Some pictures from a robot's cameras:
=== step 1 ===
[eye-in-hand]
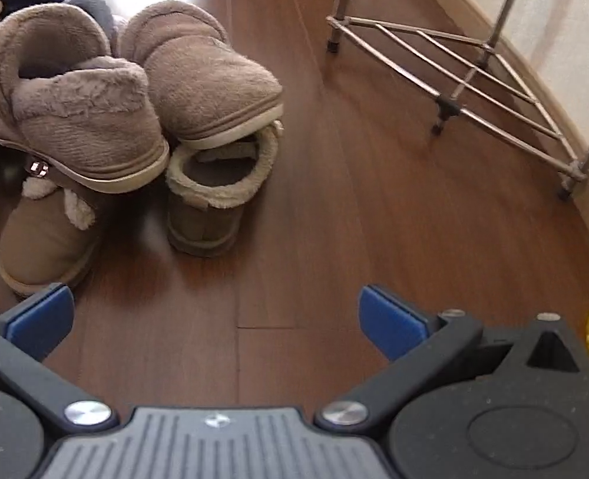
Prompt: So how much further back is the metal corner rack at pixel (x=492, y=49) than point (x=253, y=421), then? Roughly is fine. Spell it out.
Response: Six hundred eighty-eight millimetres

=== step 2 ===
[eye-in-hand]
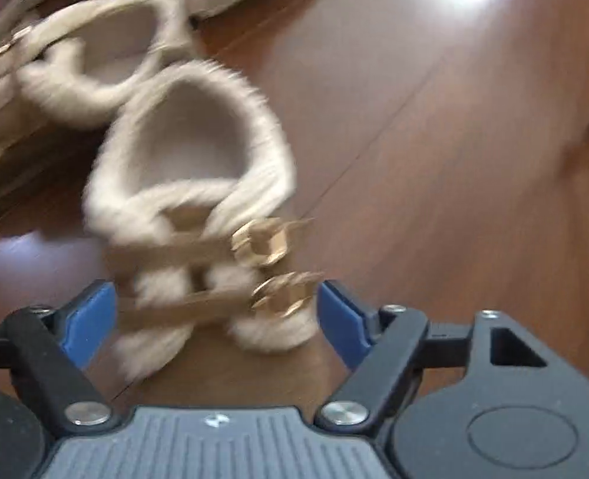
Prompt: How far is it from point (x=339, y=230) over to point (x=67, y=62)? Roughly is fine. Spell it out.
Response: Two hundred five millimetres

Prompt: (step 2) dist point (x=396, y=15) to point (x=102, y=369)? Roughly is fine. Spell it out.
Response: Four hundred five millimetres

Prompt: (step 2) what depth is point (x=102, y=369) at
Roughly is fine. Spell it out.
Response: Two hundred thirty-four millimetres

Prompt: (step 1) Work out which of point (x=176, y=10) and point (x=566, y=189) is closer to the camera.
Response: Point (x=176, y=10)

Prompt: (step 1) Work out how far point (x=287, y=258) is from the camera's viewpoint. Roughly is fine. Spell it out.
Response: Four hundred fifty-two millimetres

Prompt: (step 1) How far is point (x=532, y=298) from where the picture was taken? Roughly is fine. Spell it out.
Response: Four hundred eighty-six millimetres

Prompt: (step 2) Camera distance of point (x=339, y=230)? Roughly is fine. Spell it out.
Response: Two hundred ninety-six millimetres

